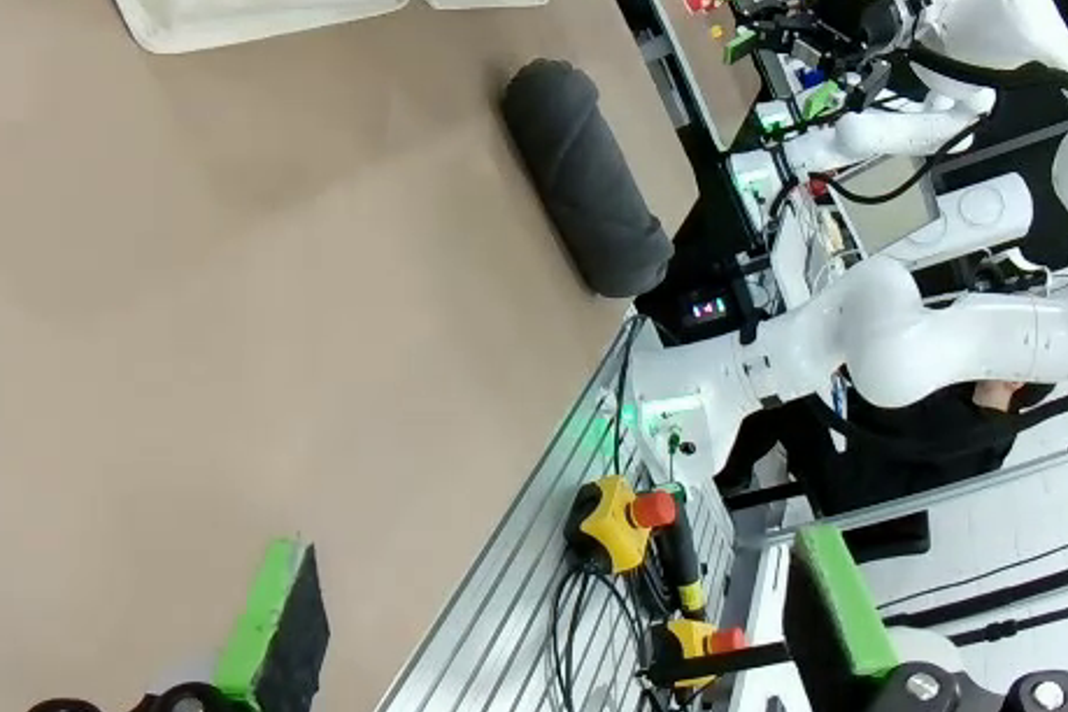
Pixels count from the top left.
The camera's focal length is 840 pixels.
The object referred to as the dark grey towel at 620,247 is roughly 21.0 cm long.
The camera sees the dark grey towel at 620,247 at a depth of 69.2 cm.
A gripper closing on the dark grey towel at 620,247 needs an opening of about 7.6 cm.
